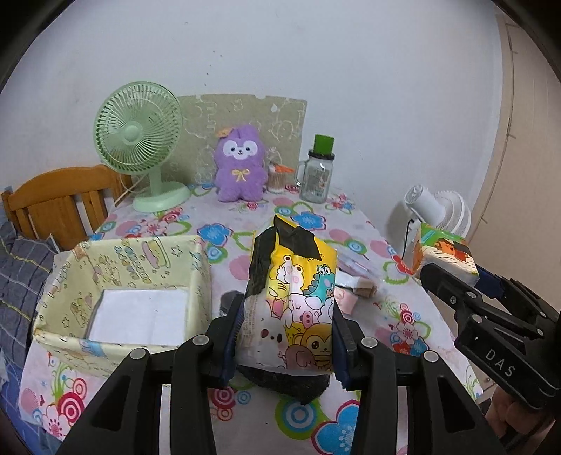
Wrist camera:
Input: Which is the closer of the two, point (416, 220) or point (326, 154)?
Output: point (326, 154)
Input: Which is the closer of the two, point (406, 273) or point (237, 195)?
Output: point (406, 273)
Input: Which is the closer of the two, point (390, 202) or point (126, 212)?
Output: point (126, 212)
Input: How far is point (406, 273) from point (126, 212), in metres? Just the number.
Output: 0.679
